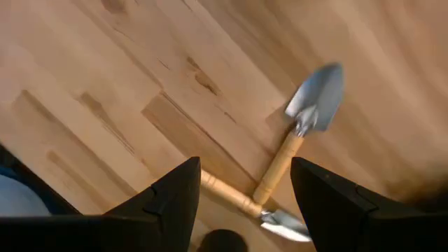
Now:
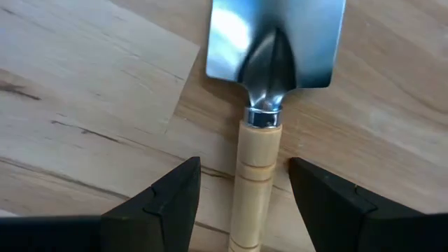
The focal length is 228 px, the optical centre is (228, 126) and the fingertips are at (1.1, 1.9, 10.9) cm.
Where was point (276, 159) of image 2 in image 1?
[295, 151]
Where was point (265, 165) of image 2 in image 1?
[294, 150]
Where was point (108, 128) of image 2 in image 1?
[236, 116]
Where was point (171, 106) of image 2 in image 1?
[264, 117]
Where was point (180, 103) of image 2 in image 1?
[268, 118]
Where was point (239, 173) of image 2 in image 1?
[280, 151]
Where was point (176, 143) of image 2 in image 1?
[259, 131]
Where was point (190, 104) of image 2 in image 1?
[272, 119]
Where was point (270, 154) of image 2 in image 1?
[296, 147]
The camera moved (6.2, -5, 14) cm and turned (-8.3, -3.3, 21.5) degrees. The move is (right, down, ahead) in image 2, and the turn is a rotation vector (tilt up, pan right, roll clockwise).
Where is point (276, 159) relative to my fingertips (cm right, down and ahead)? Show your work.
Same point in image 1: (295, 151)
Lens distortion: small
With the camera's turn undone = (295, 151) rotated by (8.3, 3.3, -21.5) degrees = (308, 89)
Parallax in y = 89 - 159 = -70 px
Pixels from centre = 89 - 126 = -37 px
Depth = (focal length × move down - pixels from centre × move ahead) / parallax = (228 × (-5) - (-37) × 14) / (-70) = (-1140 - (-518)) / (-70) = -622 / (-70) = 8.9 cm
Right of the camera = (x - centre x) × depth / focal length = (276 - 228) × 8.9 / 228 = 1.9 cm
Down from the camera = (y - centre y) × depth / focal length = (159 - 126) × 8.9 / 228 = 1.3 cm
Offset = (right, down, depth) - fingertips = (1.9, 1.3, 8.9) - (1.1, 1.9, 10.9) = (0.8, -0.6, -2.0) cm
Between the fingers? maybe
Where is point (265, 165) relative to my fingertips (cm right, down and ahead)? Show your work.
Same point in image 1: (294, 150)
Lens distortion: small
With the camera's turn undone = (294, 150) rotated by (8.3, 3.3, -21.5) degrees = (307, 89)
Parallax in y = 89 - 165 = -76 px
Pixels from centre = 89 - 126 = -37 px
Depth = (focal length × move down - pixels from centre × move ahead) / parallax = (228 × (-5) - (-37) × 14) / (-76) = (-1140 - (-518)) / (-76) = -622 / (-76) = 8.2 cm
Right of the camera = (x - centre x) × depth / focal length = (265 - 228) × 8.2 / 228 = 1.3 cm
Down from the camera = (y - centre y) × depth / focal length = (165 - 126) × 8.2 / 228 = 1.4 cm
Offset = (right, down, depth) - fingertips = (1.3, 1.4, 8.2) - (1.1, 1.9, 10.9) = (0.2, -0.5, -2.7) cm
Between the fingers? maybe
